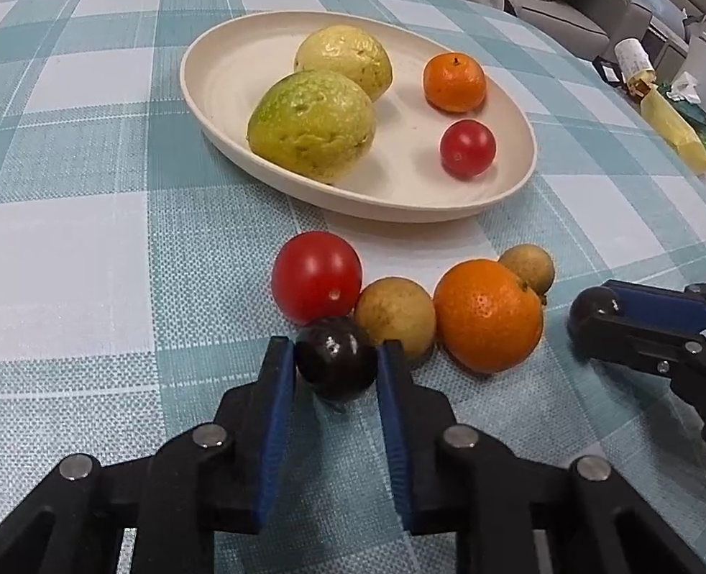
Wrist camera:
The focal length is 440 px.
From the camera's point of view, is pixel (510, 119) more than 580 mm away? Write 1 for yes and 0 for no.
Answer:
0
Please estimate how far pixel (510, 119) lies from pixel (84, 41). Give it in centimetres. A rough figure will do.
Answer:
About 29 cm.
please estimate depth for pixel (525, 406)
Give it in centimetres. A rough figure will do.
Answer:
About 15 cm.
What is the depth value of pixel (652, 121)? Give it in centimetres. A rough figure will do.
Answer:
About 55 cm.
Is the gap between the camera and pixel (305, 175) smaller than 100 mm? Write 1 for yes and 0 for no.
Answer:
0
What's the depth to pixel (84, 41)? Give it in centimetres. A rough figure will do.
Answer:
About 23 cm.
